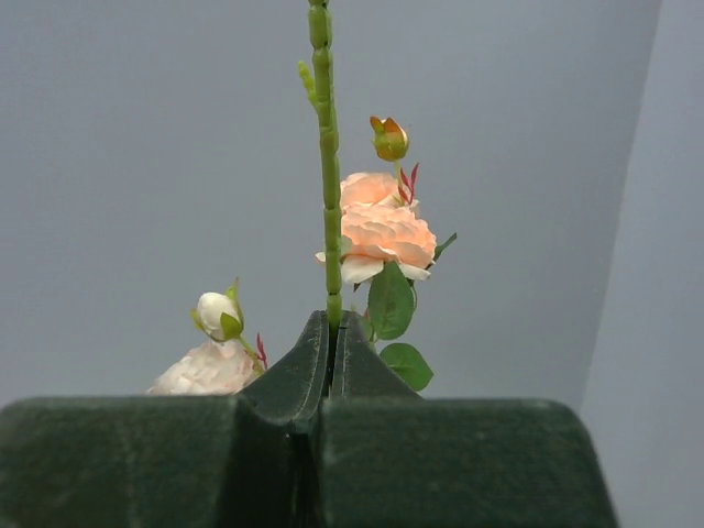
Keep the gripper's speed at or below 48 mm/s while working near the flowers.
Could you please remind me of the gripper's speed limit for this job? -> 48 mm/s
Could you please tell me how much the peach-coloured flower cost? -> Can't tell from the photo
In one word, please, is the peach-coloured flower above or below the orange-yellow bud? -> Below
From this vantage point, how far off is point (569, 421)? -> Approx. 3.3 centimetres
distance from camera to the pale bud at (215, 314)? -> Approx. 25.4 centimetres
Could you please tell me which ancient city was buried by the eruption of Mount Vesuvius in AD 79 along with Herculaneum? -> Pompeii was buried along with Herculaneum in that eruption.
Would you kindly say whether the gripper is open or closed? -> The gripper is closed around a green stem.
